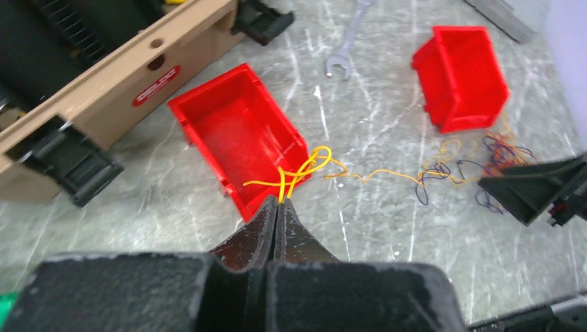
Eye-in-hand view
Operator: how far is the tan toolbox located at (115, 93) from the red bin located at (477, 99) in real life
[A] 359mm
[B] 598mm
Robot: B
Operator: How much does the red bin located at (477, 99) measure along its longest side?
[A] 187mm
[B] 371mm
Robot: A
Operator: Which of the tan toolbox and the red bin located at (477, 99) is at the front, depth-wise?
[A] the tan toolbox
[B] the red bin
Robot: A
